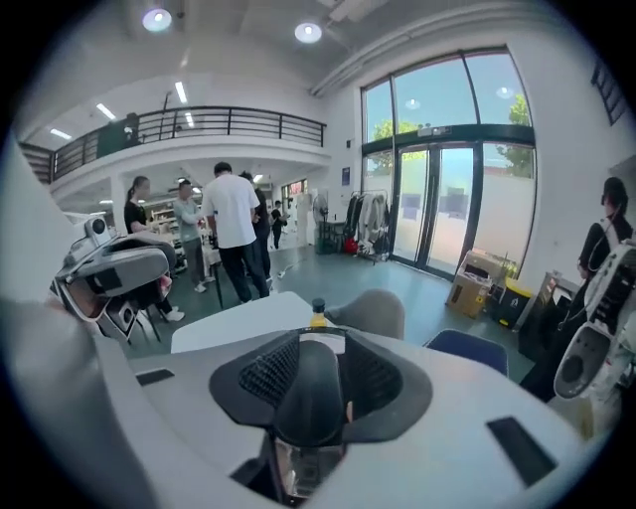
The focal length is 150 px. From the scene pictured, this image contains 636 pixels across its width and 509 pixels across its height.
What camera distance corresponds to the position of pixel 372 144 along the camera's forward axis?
11.319ft

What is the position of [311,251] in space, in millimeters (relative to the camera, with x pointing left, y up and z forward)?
(339, 232, 4629)

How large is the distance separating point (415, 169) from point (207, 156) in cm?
511.7

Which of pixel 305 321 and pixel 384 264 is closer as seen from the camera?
pixel 305 321

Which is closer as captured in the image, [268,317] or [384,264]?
[268,317]

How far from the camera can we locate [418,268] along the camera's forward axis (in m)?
3.30

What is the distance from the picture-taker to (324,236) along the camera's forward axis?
16.256ft

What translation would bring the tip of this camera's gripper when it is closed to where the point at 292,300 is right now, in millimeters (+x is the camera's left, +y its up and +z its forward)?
(159, -182, 707)

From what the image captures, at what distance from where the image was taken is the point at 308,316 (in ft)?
2.30

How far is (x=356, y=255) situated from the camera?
4.26 meters

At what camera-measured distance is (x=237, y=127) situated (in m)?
3.07

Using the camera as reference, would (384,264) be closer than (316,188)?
Yes

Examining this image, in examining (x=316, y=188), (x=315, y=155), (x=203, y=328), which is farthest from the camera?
(x=316, y=188)

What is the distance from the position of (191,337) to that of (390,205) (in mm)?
4213

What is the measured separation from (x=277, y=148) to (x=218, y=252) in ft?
12.20

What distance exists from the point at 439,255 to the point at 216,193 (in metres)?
4.03

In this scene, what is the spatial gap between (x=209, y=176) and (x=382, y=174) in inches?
230.87

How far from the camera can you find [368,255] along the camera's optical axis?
387.9 cm

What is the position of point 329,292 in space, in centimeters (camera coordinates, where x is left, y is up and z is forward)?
(-11.7, -57.8, 249.8)

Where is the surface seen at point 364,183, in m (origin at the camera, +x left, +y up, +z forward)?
(-1.246, 2.249, 4.140)

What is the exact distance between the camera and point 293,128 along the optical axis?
3.89 m

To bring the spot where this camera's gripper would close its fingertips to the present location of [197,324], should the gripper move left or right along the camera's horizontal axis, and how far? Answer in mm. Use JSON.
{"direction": "left", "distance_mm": 590}

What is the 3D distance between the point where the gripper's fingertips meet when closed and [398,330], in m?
0.74

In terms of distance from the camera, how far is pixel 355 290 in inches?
100.75

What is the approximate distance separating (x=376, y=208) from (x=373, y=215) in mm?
177

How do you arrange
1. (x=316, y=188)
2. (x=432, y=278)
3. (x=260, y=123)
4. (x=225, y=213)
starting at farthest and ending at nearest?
(x=316, y=188), (x=260, y=123), (x=432, y=278), (x=225, y=213)

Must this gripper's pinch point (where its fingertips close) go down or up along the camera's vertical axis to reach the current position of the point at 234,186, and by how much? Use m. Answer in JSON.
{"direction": "up", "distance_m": 0.812}
